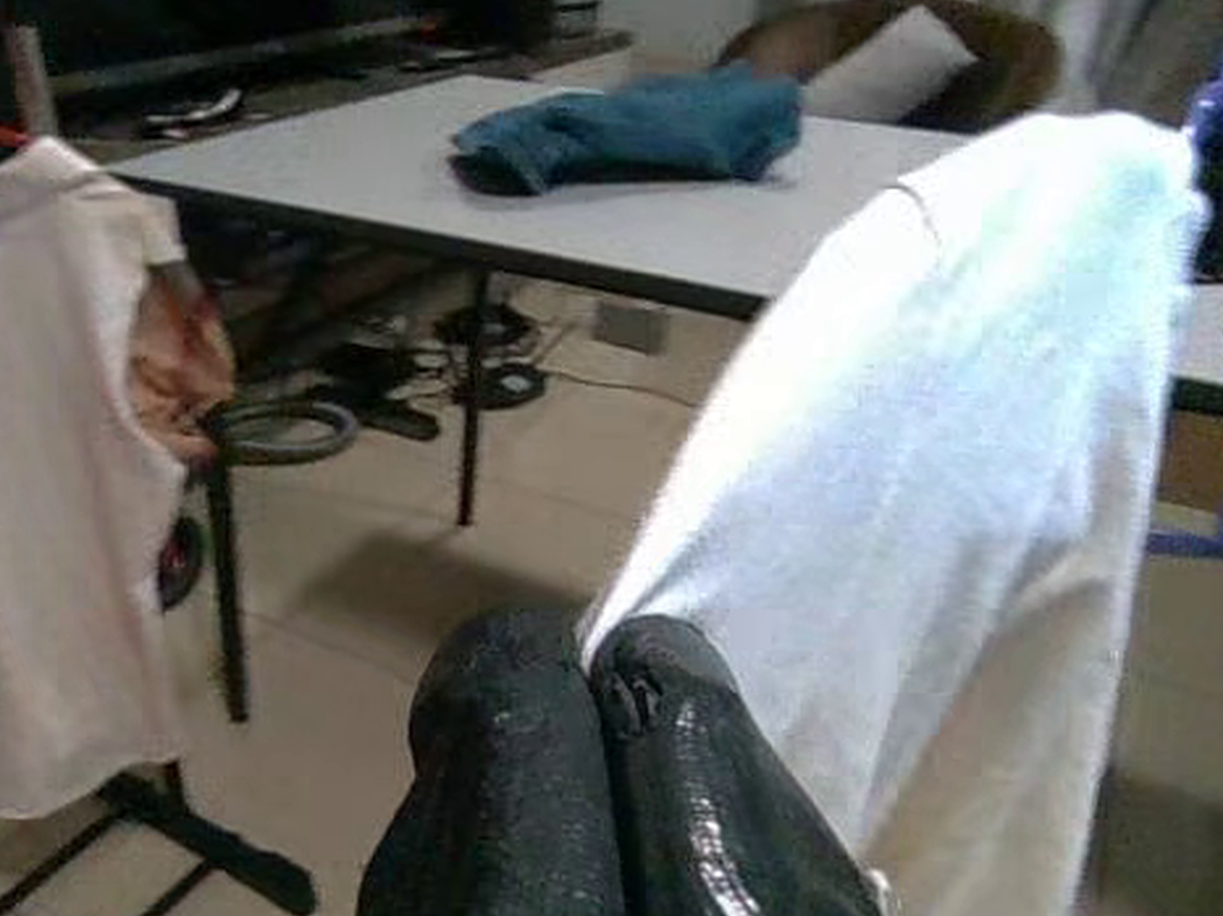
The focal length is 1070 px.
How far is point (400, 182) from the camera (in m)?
0.954
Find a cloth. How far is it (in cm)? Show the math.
Pixel: (725, 122)
Edge pixels: (454, 139), (798, 118)
Span in the image = √((798 - 454)² + (139 - 118)²) = 345 px
Physical span ≈ 33.3 cm
Distance = focal length · physical span / span in the image = 1070 · 33.3 / 345 = 103.3 cm
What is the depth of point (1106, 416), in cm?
16.9
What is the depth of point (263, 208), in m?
0.905
